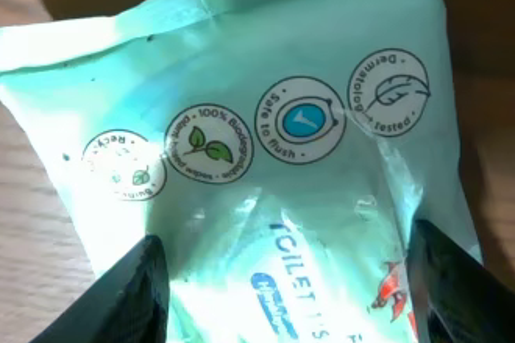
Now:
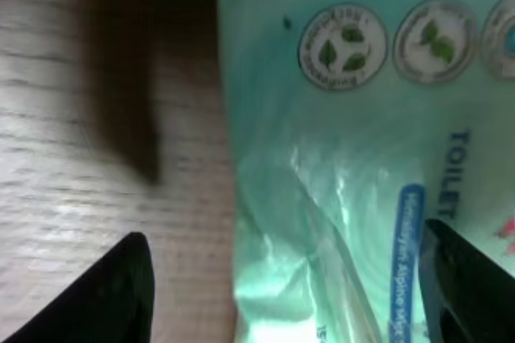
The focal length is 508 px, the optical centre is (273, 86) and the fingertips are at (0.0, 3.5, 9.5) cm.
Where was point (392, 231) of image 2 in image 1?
[264, 317]
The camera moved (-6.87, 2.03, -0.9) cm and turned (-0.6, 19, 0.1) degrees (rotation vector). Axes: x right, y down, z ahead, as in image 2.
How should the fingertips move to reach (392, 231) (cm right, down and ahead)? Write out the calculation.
Same point in image 1: (264, 317)
Lens distortion: small
Corrected for the turn = (264, 317) rotated by (0.6, -19, -0.1) degrees = (89, 325)
Disparity in x = 89 − 392 = -303 px
Pixels from centre = 89 − 273 = -184 px
Depth = (focal length × move right − pixels from centre × move ahead) / disparity = (508 × (-6.87) − (-184) × (-0.9)) / (-303) = (-3489.96 − 165.6) / (-303) = -3655.56 / (-303) = 12.1 cm
Right of the camera = (x − centre x) × depth / focal length = (392 − 273) × 12.1 / 508 = 2.8 cm
Down from the camera = (y − centre y) × depth / focal length = (231 − 86) × 12.1 / 508 = 3.5 cm
From the fingertips = (right, down, depth) − fingertips = (2.8, 3.5, 12.1) − (0.0, 3.5, 9.5) = (2.8, 0.0, 2.6) cm
Would closing now pinch that exact spot? no
